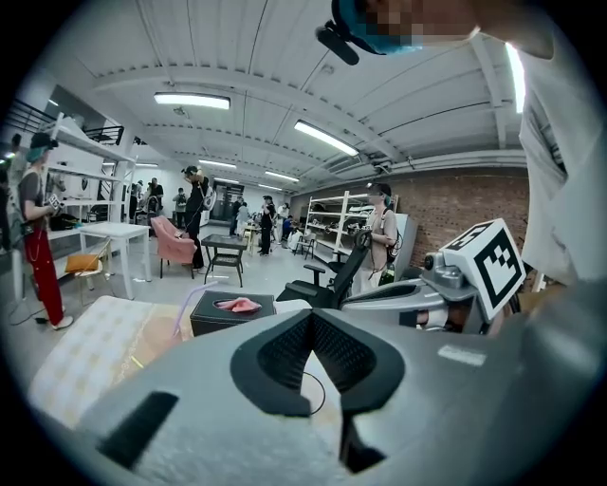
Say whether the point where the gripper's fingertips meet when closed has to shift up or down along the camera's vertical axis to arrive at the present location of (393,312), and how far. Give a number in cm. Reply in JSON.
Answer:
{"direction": "down", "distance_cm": 2.2}

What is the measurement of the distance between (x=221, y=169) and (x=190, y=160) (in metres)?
1.21

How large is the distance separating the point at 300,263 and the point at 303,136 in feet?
9.99

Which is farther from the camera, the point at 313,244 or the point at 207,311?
the point at 313,244

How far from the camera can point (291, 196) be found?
222.66 inches

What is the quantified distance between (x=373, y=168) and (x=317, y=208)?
231.8 cm

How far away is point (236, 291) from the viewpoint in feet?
5.99

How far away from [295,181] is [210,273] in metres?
4.25

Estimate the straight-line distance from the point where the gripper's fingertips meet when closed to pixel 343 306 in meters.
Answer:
0.08

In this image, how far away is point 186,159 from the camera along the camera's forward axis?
3.79 m

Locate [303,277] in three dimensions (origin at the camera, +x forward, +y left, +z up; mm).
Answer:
(2845, 103, -724)

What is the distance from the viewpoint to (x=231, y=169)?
4706 millimetres

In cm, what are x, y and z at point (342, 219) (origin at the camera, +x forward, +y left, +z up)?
(351.2, -86.6, 55.1)

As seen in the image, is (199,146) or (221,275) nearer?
(221,275)

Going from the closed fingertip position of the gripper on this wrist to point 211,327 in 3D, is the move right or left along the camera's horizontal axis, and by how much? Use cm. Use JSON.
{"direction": "left", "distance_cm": 22.1}

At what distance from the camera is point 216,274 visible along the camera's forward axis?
2.14 meters

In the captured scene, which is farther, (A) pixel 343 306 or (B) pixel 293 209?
(B) pixel 293 209

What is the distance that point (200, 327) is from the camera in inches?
9.69

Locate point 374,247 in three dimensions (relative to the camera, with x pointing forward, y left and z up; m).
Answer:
(1.465, -0.708, -0.059)

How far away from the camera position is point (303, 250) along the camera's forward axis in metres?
4.75

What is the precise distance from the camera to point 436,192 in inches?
79.67

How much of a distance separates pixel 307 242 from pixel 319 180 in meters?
2.39

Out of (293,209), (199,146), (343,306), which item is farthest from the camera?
(293,209)

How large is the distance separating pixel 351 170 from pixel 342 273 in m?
3.27

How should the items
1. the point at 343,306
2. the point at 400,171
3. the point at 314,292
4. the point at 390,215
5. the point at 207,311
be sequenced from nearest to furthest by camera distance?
the point at 343,306 < the point at 207,311 < the point at 314,292 < the point at 390,215 < the point at 400,171

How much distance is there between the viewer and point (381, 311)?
139 mm

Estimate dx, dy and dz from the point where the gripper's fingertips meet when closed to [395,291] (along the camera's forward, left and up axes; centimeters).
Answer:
(6.8, -11.5, -1.7)
